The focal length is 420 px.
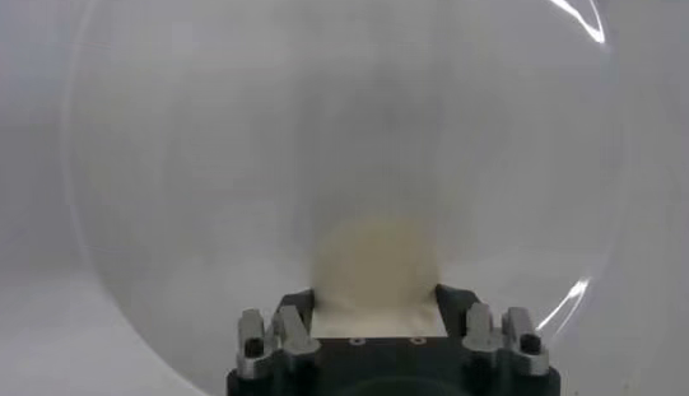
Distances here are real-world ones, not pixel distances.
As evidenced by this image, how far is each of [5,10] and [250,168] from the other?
0.141 m

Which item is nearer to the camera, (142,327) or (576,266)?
(142,327)

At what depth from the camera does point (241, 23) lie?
22.5 cm

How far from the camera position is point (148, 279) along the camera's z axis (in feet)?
0.747

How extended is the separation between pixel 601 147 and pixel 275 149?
0.207 metres

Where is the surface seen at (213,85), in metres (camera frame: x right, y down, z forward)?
(-0.070, -0.060, 0.226)

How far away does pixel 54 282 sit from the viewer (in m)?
0.225

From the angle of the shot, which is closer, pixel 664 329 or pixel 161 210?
pixel 161 210

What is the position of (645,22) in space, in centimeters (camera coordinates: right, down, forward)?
(20.8, -12.2, 28.2)

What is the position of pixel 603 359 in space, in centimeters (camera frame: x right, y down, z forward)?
(18.6, 11.6, 29.1)

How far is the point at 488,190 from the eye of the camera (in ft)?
0.856

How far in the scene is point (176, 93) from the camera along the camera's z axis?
0.726 feet

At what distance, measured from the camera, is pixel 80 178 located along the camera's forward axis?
215 millimetres

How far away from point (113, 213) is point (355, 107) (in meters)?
0.141

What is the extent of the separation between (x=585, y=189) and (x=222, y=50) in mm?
238

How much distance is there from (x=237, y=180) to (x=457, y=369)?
0.149m

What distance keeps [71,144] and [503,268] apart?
0.255 meters

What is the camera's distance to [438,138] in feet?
0.830

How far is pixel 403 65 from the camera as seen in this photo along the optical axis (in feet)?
0.805

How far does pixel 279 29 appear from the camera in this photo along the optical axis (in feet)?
0.754

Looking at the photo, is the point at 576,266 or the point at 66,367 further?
the point at 576,266
